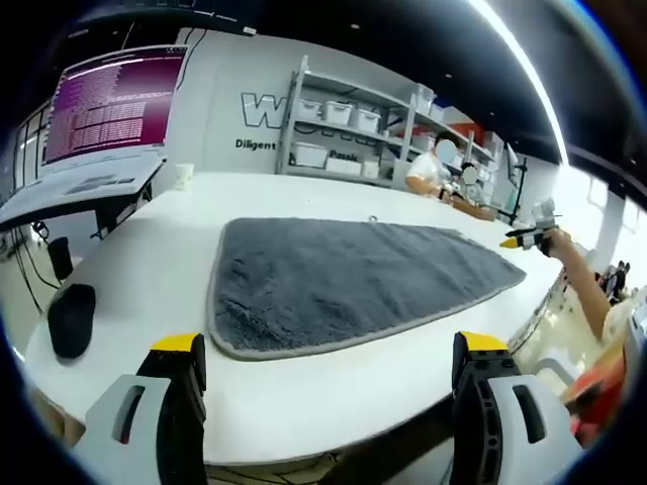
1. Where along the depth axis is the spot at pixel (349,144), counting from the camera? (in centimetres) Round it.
290 cm
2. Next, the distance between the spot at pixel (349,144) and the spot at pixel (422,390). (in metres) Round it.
3.17 m
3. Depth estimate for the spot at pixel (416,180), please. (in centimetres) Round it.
155 cm
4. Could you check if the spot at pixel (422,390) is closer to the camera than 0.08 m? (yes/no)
no
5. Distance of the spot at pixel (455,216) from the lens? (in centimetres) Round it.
99 cm
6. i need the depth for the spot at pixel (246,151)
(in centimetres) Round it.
243 cm
